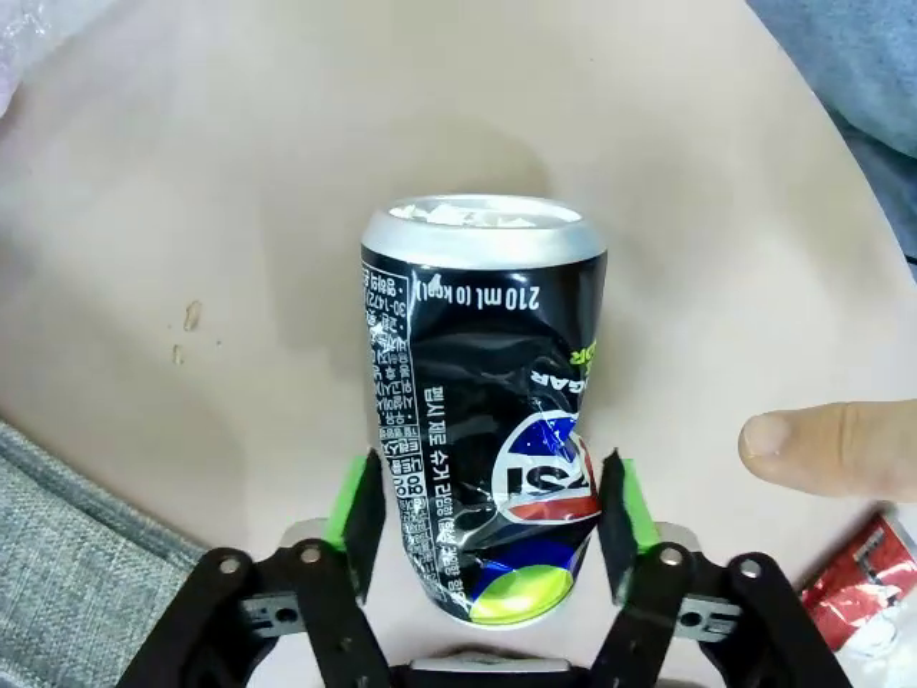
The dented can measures 0.045 metres across.
